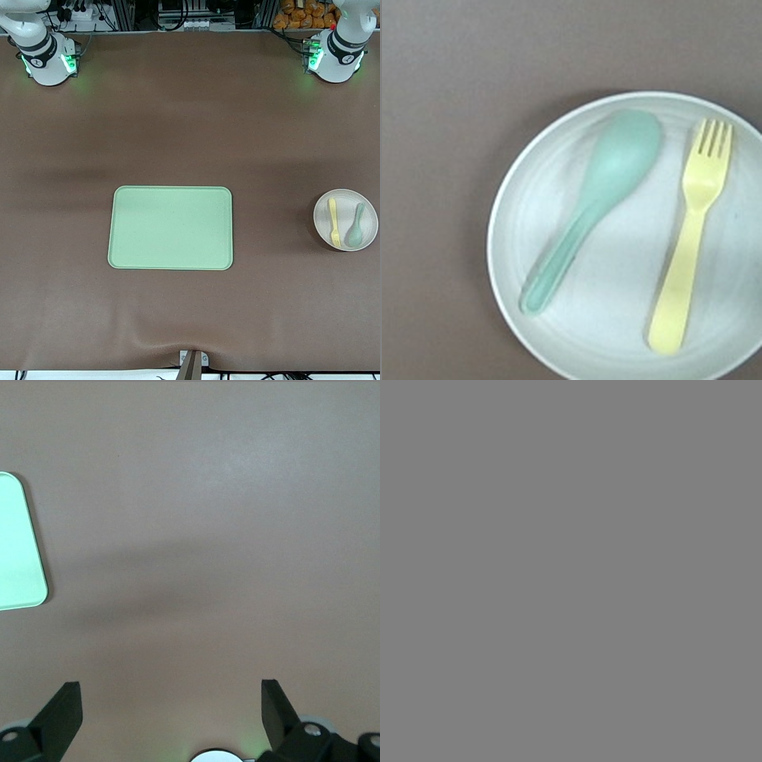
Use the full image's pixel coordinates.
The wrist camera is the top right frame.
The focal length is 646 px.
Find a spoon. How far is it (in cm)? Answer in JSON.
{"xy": [590, 204], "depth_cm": 40.5}
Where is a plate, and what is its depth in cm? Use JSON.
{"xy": [648, 354], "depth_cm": 44.0}
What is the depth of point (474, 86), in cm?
40.8
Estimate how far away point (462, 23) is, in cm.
39.9
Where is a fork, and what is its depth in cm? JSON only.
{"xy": [689, 248], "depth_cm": 41.7}
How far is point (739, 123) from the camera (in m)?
0.385
